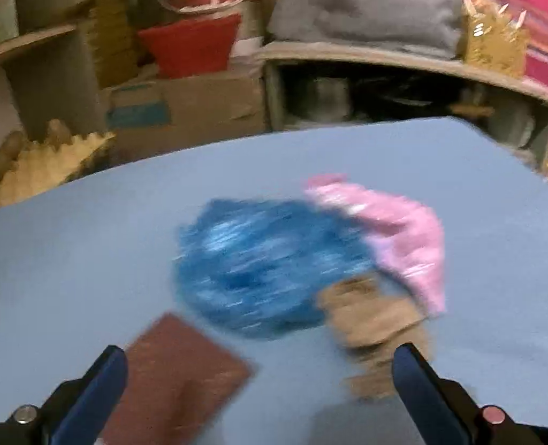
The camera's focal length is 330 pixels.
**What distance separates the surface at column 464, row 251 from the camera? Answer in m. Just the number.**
0.223

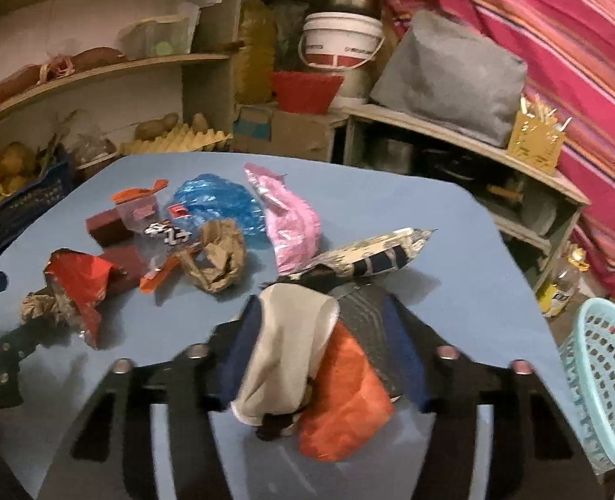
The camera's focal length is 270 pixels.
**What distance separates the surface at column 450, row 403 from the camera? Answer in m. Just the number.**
0.053

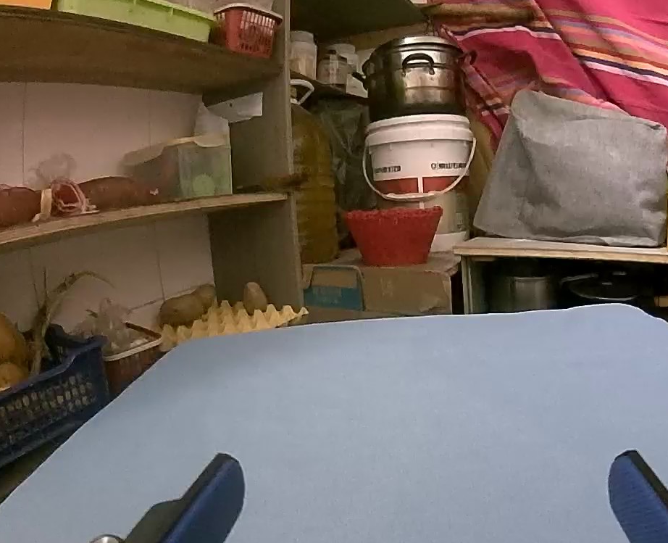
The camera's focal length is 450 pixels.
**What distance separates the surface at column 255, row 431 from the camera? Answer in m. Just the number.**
0.374

